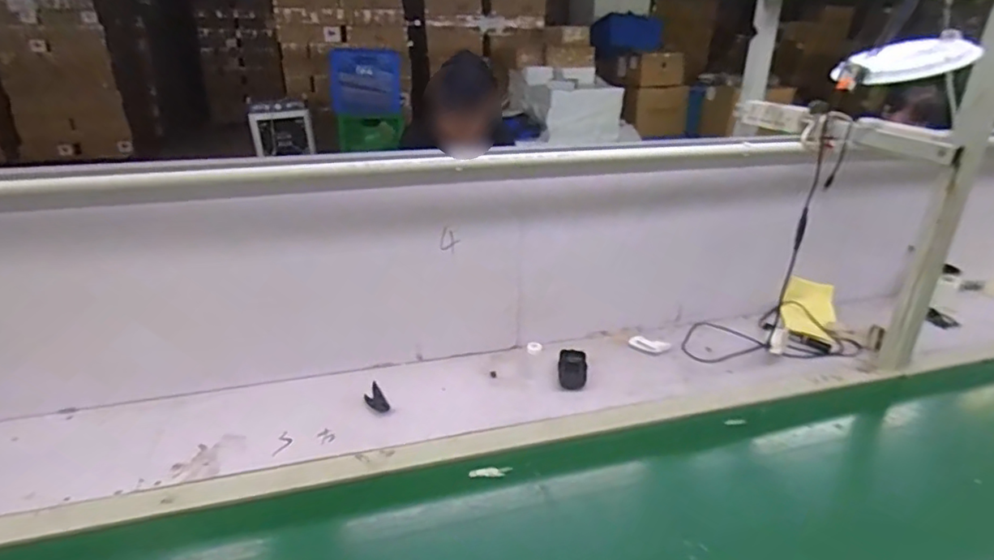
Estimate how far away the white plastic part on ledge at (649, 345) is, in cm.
114.3
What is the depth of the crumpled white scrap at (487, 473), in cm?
82.9
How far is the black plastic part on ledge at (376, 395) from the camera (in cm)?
97.1
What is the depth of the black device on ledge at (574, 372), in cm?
104.9
